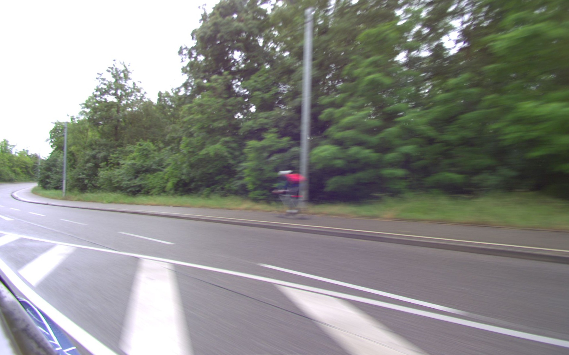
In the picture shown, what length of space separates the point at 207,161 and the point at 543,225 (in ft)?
62.4

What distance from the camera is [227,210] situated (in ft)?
48.9

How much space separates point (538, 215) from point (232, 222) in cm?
879

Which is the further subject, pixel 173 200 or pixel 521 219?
pixel 173 200

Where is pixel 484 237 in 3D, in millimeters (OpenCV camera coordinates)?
(4513, 1321, 6533)

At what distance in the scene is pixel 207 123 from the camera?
1961 cm

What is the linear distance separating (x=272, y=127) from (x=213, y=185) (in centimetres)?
617

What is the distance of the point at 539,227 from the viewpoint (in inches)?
290

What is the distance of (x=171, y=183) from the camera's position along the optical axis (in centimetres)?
2140

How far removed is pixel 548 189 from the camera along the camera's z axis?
33.5 ft

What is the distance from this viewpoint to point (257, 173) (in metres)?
15.3

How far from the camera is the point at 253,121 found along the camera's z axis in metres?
18.7

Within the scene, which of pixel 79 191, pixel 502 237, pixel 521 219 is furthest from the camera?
pixel 79 191

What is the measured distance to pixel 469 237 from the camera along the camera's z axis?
21.7 ft

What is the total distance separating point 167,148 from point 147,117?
465cm

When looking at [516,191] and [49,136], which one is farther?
[49,136]

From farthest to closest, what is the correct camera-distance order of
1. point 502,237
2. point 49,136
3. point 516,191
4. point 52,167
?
point 49,136 → point 52,167 → point 516,191 → point 502,237

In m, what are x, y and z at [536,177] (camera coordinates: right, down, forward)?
(8.82, 0.03, 10.16)

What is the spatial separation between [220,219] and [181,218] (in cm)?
206

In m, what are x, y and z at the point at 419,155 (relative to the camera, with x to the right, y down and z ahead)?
(4.92, -0.73, 10.42)

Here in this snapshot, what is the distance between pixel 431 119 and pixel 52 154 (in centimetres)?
7903

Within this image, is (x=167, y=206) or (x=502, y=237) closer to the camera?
(x=502, y=237)

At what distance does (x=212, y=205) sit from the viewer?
16416 millimetres
